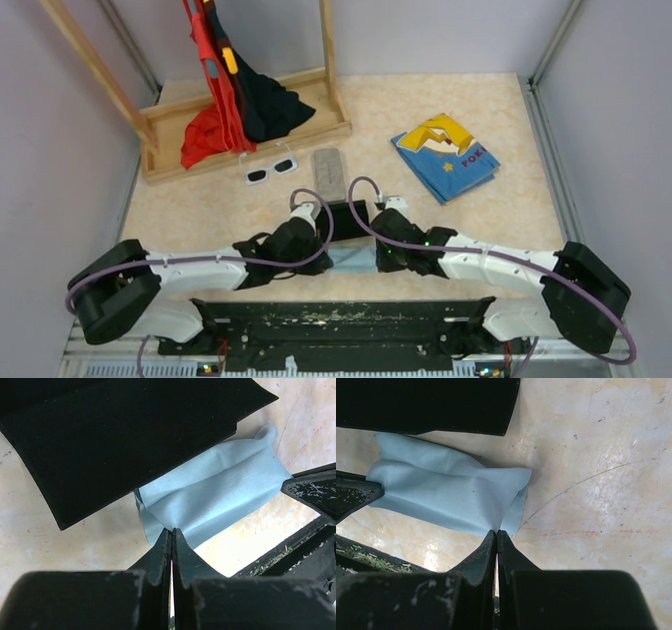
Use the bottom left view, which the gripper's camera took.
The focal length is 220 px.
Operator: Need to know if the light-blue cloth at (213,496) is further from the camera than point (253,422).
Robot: no
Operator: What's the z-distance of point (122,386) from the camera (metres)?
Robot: roughly 0.122 metres
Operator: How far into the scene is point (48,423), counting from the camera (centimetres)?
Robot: roughly 11.0 centimetres
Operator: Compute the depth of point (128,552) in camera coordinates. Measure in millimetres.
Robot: roughly 153 millimetres
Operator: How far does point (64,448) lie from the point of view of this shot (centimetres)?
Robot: roughly 11.3 centimetres
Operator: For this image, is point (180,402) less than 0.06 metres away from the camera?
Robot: no
